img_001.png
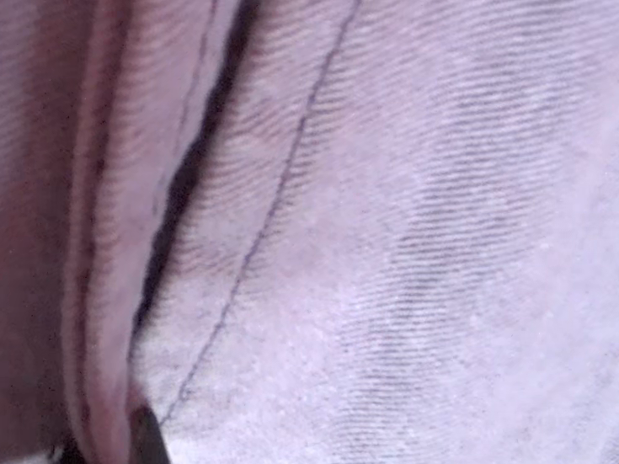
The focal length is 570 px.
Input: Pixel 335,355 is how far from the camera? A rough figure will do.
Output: 114 mm
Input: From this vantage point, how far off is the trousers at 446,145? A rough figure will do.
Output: 98 mm
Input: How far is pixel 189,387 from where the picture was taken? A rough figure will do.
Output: 99 mm
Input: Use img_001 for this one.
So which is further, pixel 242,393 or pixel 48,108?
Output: Pixel 242,393
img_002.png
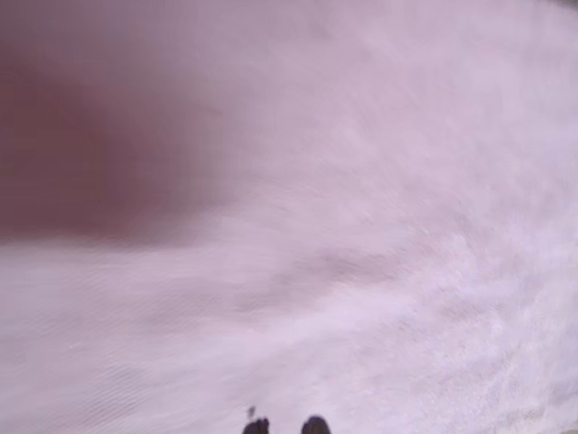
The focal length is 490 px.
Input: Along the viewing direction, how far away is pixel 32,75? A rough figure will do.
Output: 100 mm
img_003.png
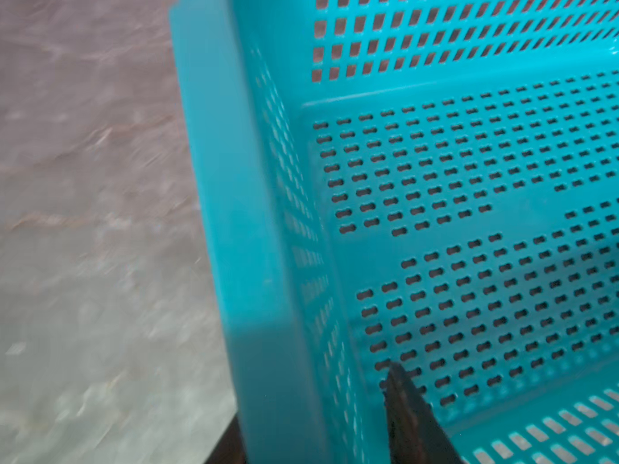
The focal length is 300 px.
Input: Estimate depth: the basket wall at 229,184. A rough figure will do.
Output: 71 mm
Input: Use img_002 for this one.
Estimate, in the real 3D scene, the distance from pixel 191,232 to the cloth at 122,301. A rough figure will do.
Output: 24 mm
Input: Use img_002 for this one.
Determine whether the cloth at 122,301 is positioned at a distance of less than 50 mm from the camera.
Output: Nope
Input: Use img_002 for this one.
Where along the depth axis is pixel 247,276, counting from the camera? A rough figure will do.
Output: 143 mm
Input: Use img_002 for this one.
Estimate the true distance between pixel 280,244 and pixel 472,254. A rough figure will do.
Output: 92 mm
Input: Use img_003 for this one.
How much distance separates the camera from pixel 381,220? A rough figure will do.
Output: 169 mm
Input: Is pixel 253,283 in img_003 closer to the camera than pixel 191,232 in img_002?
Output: Yep
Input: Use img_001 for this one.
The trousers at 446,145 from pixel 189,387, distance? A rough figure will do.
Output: 55 mm
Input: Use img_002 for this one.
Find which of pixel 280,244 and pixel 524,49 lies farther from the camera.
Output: Pixel 524,49
